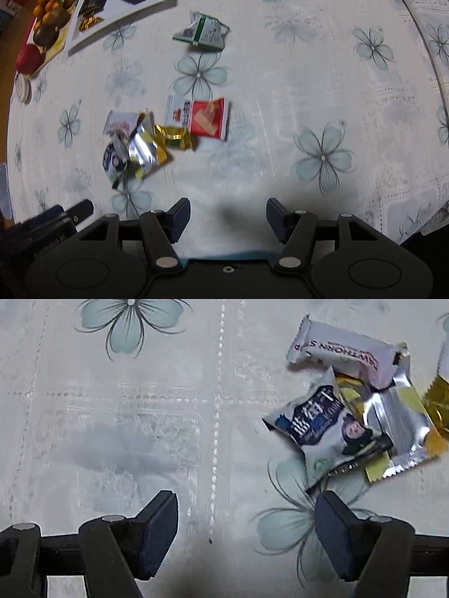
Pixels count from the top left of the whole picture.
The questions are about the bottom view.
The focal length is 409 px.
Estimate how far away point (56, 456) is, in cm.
23.5
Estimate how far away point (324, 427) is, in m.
0.212
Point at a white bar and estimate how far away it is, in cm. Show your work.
Position in the image: (346, 357)
Opposite edges: (294, 338), (406, 373)
Size in the image = sqrt((406 - 294)^2 + (373 - 338)^2) = 117 px
Physical size ≈ 7.1 cm
Distance = focal length * physical size / size in the image = 409 * 7.1 / 117 = 24.8 cm
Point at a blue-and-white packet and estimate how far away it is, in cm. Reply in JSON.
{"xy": [324, 429], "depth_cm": 21.1}
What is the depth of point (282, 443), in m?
0.238
